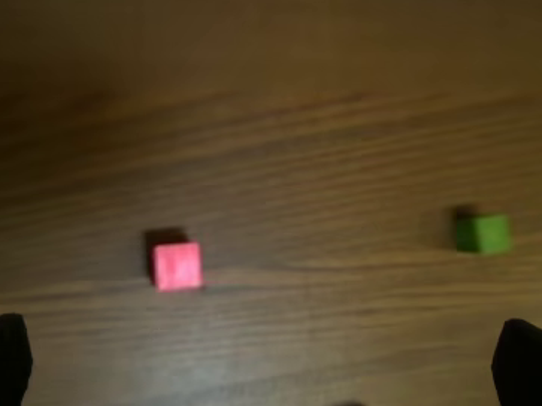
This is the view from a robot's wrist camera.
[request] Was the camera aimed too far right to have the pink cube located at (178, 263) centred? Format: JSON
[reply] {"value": "yes"}
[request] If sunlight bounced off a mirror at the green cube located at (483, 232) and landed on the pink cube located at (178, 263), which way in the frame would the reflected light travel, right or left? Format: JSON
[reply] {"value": "left"}
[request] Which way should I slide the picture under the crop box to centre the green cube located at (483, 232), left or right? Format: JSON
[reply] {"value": "left"}
